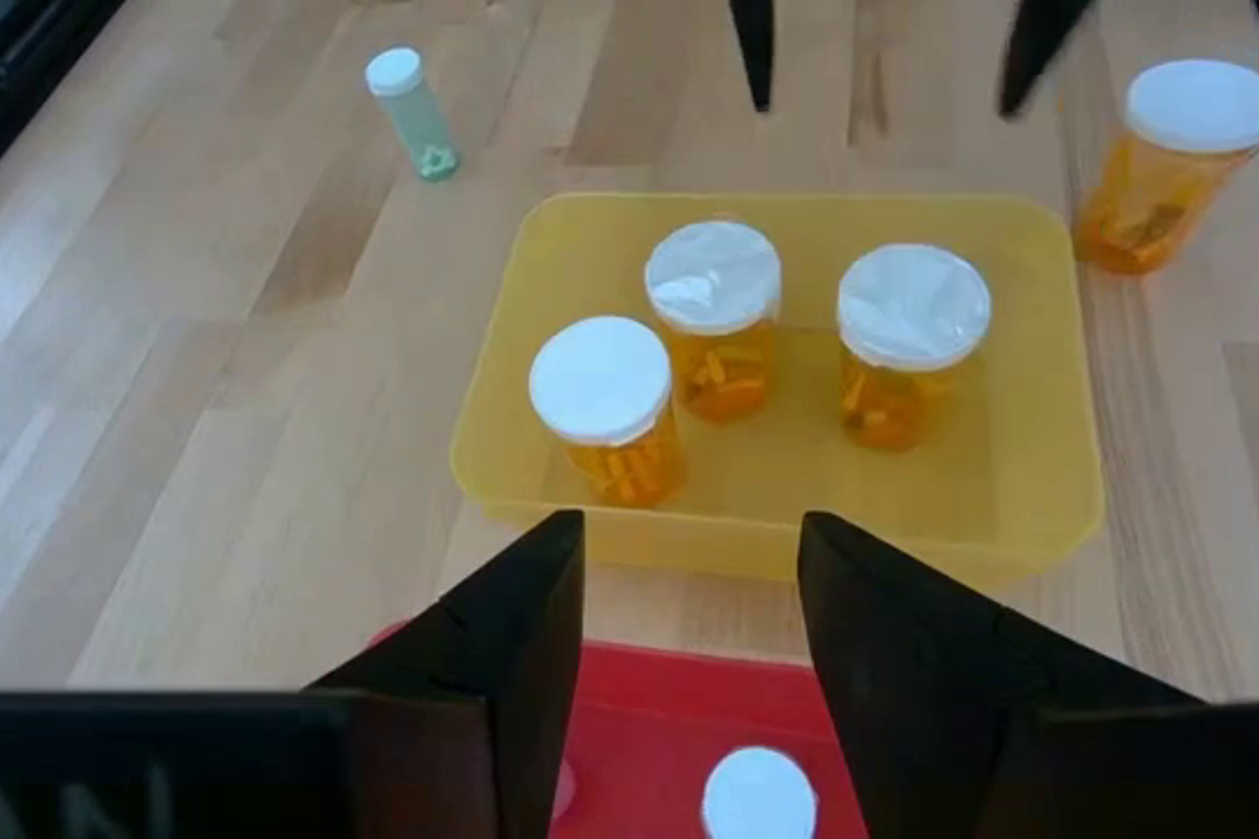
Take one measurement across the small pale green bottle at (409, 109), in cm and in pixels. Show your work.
Actual span ≈ 6.6 cm
Opposite edges: (386, 49), (436, 180)
Apparent span = √((436 − 386)² + (180 − 49)²) = 140 px
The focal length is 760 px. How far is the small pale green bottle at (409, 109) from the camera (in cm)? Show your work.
Depth = focal length × actual span ÷ apparent span = 760 × 6.6 ÷ 140 = 35.8 cm
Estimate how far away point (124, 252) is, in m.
0.42
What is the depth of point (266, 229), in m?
0.41
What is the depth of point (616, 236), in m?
0.29
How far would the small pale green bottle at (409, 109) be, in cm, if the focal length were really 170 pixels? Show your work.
Depth = focal length × actual span ÷ apparent span = 170 × 6.6 ÷ 140 = 8.0 cm
